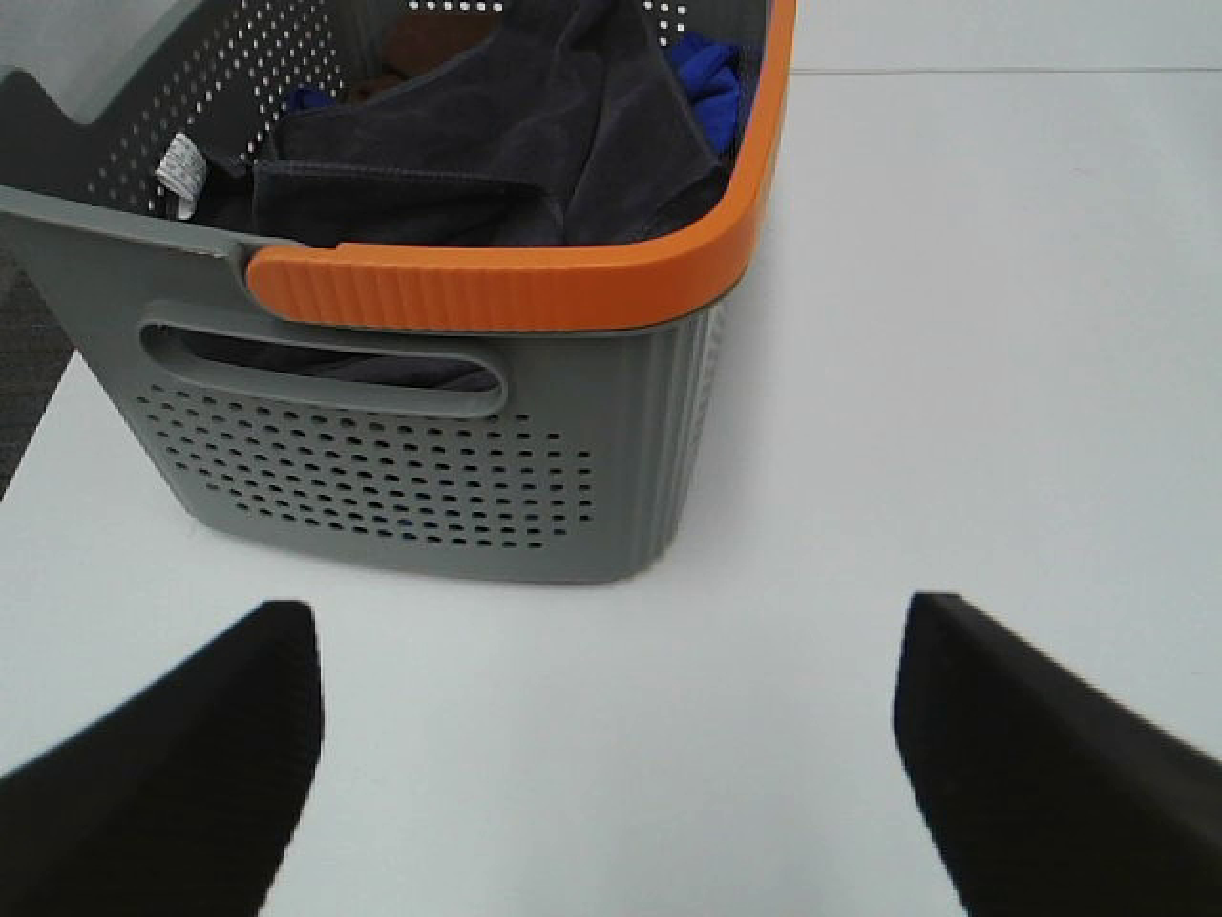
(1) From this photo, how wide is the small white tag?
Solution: 0.9 inches
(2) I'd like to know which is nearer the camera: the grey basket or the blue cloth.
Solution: the grey basket
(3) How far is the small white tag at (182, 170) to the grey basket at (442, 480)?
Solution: 7.4 inches
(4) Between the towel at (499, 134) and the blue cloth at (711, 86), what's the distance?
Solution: 4.8 inches
